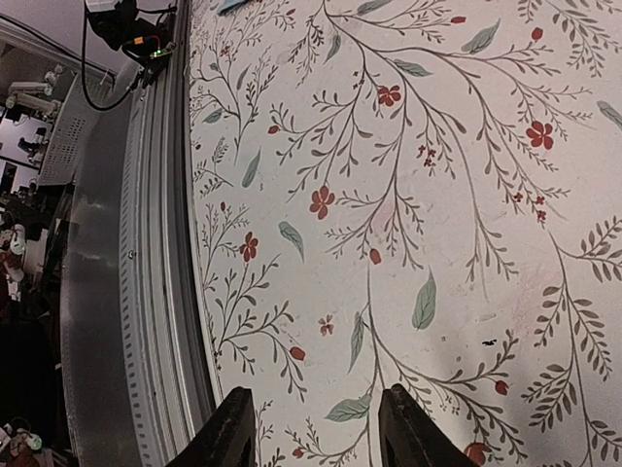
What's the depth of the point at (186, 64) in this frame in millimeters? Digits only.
384
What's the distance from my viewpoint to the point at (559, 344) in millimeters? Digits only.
101
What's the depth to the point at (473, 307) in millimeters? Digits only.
127
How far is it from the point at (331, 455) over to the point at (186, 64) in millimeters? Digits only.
453
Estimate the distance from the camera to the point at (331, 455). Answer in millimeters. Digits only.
149
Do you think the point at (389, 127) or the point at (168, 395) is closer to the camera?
point at (389, 127)
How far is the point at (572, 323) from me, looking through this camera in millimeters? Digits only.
99
